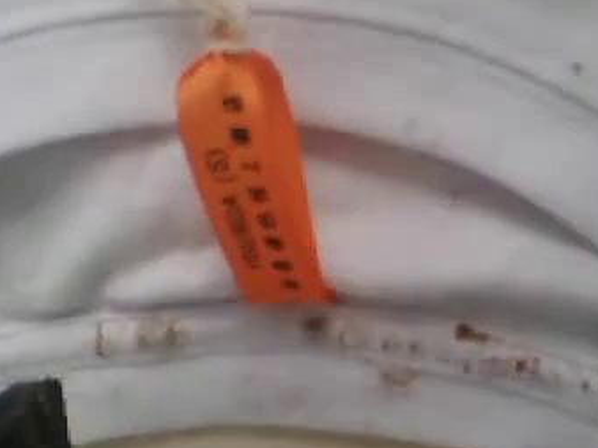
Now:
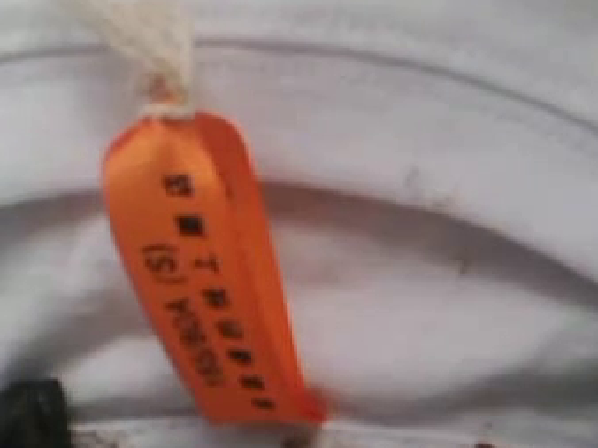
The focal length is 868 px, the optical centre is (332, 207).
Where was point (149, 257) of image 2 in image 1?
[209, 160]
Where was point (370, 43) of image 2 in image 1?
[384, 14]
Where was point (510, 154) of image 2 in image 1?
[489, 105]
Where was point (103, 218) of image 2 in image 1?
[173, 140]
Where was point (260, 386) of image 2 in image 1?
[289, 268]
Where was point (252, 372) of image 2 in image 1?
[282, 256]
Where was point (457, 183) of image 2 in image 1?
[447, 126]
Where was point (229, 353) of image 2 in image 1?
[265, 240]
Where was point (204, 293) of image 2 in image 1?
[249, 190]
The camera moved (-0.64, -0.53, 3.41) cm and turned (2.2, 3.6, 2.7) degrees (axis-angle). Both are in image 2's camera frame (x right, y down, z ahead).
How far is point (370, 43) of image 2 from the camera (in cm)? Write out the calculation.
In image 1: (384, 14)
Lens distortion: small
With the camera's turn undone = (384, 14) rotated by (-2.2, -3.6, -2.7) degrees = (321, 48)
Parallax in x = 321 - 370 = -49 px
Pixels from centre = 321 - 332 = -11 px
Depth = (focal length · move right - pixels from centre · move ahead) / parallax = (868 · (-0.64) - (-11) · 3.41) / (-49) = (-555.52 - (-37.51)) / (-49) = -518.01 / (-49) = 10.6 cm
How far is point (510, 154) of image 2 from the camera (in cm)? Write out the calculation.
In image 1: (489, 105)
Lens distortion: small
With the camera's turn undone = (489, 105) rotated by (-2.2, -3.6, -2.7) degrees = (429, 134)
Parallax in x = 429 - 510 = -81 px
Pixels from centre = 429 - 332 = 97 px
Depth = (focal length · move right - pixels from centre · move ahead) / parallax = (868 · (-0.64) - 97 · 3.41) / (-81) = (-555.52 - 330.77) / (-81) = -886.29 / (-81) = 10.9 cm
